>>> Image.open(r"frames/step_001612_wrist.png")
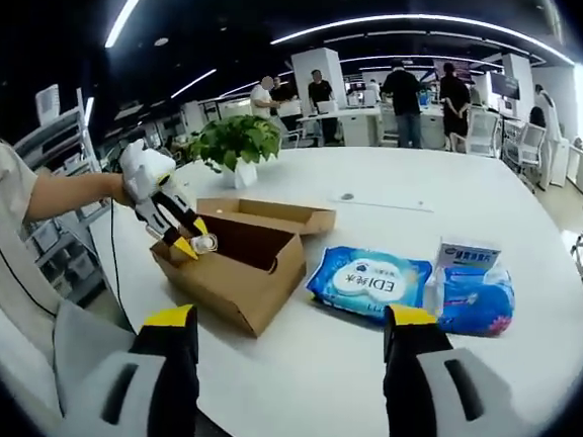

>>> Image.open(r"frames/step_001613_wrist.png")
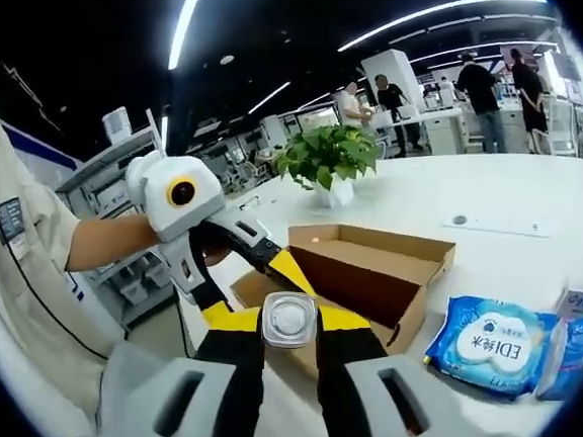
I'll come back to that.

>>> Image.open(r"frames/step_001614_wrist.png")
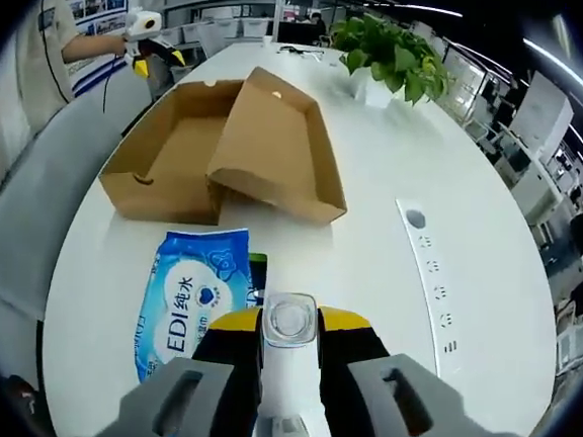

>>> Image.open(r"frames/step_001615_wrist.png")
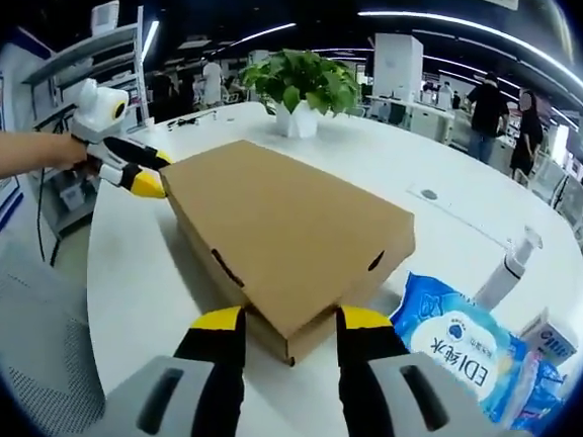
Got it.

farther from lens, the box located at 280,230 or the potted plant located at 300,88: the potted plant
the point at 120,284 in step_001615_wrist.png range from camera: 0.21 meters
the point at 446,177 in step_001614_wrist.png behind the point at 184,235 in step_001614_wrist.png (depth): 0.19 meters
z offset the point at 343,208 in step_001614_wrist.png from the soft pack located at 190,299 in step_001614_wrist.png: 0.07 meters
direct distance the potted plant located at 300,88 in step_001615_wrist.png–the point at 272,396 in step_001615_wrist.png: 0.64 meters
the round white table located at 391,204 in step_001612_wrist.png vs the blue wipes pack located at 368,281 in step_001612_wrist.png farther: the round white table
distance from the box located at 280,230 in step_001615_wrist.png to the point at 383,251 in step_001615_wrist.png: 0.07 meters
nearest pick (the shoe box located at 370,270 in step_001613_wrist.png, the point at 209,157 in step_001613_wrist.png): the shoe box located at 370,270 in step_001613_wrist.png
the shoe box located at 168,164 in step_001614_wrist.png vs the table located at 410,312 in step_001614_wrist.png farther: the shoe box
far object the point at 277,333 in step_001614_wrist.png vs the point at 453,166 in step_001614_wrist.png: the point at 453,166 in step_001614_wrist.png
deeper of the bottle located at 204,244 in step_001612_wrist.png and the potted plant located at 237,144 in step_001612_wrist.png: the potted plant
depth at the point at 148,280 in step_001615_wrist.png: 0.22 meters
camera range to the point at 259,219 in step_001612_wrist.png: 0.53 meters
